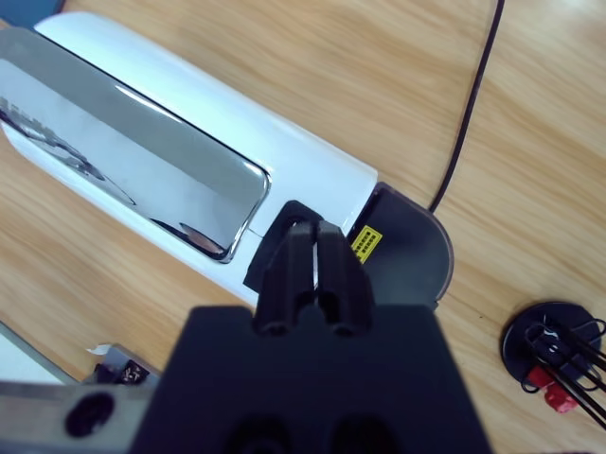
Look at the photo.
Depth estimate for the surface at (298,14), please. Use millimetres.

It's roughly 319 millimetres from the lens.

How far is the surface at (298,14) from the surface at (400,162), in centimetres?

About 20.5 centimetres apart.

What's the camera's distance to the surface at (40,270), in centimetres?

Depth: 42.2 centimetres.

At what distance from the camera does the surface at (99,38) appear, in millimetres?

Approximately 137 millimetres.

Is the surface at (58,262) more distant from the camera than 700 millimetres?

no

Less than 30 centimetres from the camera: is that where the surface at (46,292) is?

no

